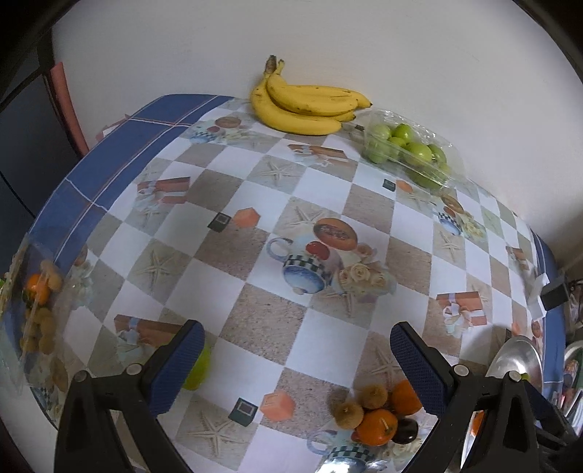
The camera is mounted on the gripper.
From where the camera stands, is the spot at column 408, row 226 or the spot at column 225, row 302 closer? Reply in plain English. The spot at column 225, row 302 is nearer the lens.
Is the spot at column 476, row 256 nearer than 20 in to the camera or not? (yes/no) Yes
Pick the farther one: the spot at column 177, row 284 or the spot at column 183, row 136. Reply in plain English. It's the spot at column 183, row 136.
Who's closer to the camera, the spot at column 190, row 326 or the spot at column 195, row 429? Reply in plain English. the spot at column 190, row 326
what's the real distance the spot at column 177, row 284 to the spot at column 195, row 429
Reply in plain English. Just about 6.0 in.
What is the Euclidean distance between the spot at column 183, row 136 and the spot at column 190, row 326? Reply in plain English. About 14.8 in.
